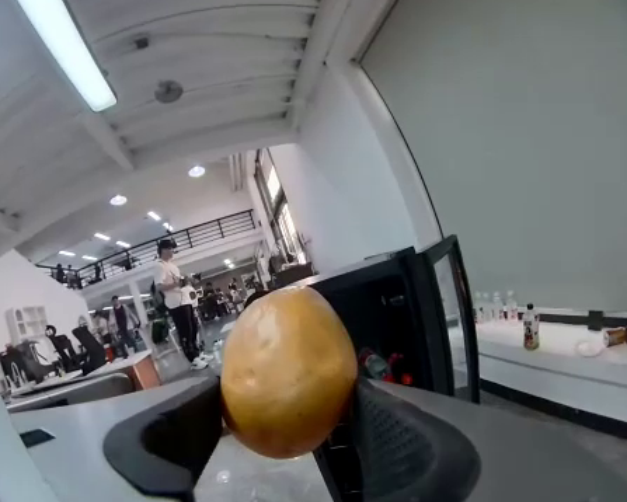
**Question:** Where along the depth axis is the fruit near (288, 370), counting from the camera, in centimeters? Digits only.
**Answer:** 6.8

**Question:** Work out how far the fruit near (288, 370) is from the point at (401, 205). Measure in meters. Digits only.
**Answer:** 1.638

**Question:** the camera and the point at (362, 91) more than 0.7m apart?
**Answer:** yes

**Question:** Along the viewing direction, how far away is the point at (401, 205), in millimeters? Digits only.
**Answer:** 1522

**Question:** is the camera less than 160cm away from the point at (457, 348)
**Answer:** yes

